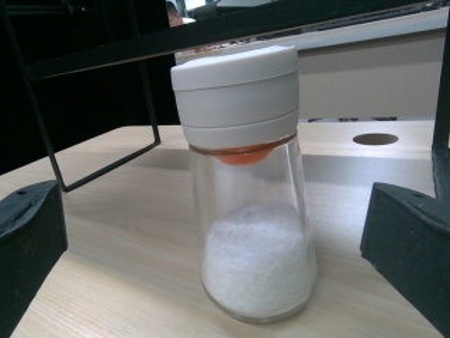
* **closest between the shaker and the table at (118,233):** The shaker
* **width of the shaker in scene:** 0.05 m
